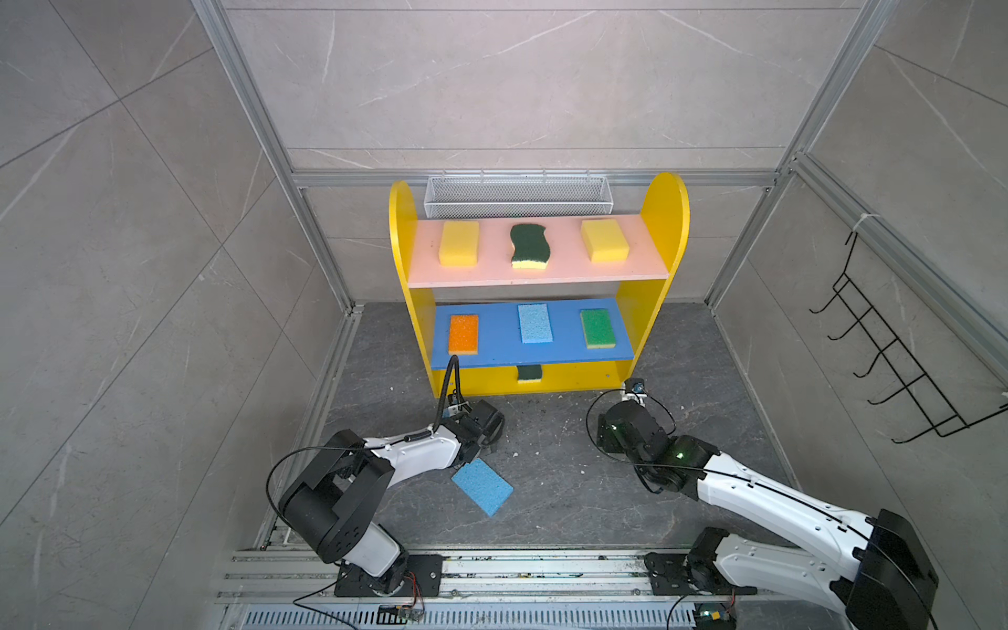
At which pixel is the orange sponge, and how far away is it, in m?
(463, 329), 0.947 m
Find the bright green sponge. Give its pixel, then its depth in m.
(598, 331), 0.944 m
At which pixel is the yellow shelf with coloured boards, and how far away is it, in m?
(535, 305), 1.008 m
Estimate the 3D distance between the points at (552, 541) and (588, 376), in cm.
41.6
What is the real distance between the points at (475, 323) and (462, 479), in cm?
37.0
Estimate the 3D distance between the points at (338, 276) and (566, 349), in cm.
73.2
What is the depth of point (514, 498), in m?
0.847
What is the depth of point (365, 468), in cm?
46.1
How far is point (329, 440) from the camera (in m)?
0.484
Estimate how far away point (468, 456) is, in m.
0.671
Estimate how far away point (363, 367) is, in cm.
108.0
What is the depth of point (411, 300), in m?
0.728
